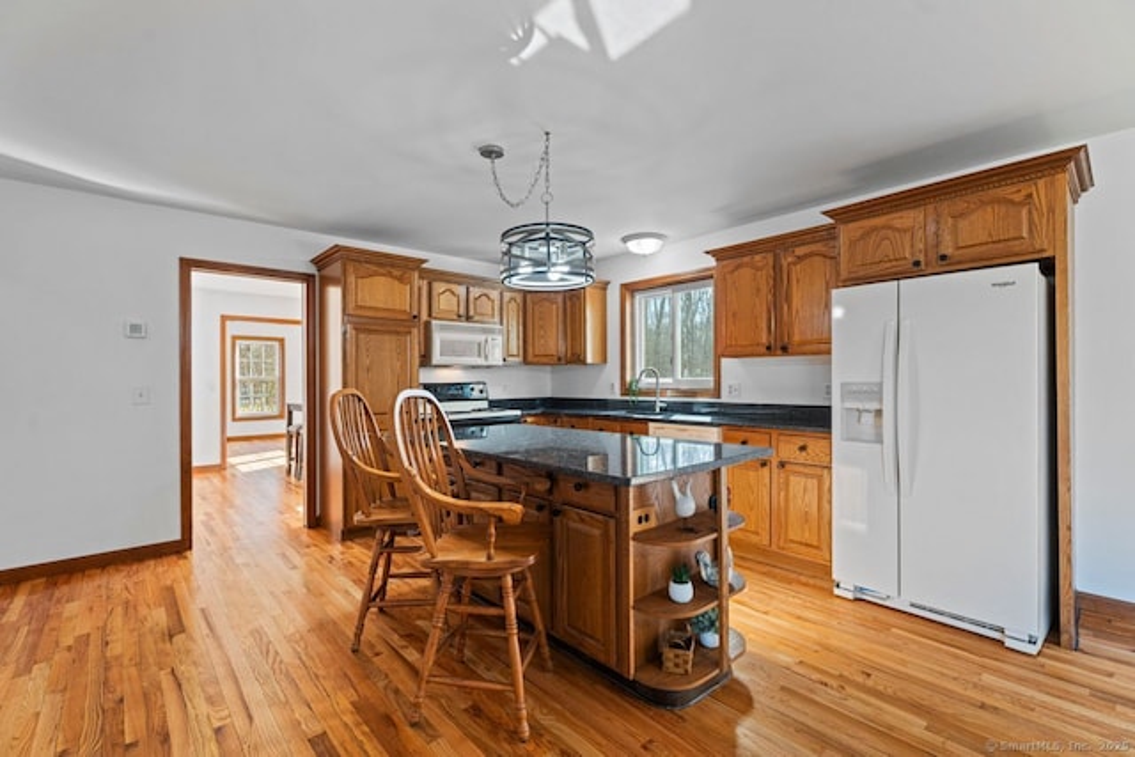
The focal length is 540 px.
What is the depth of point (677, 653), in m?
1.990
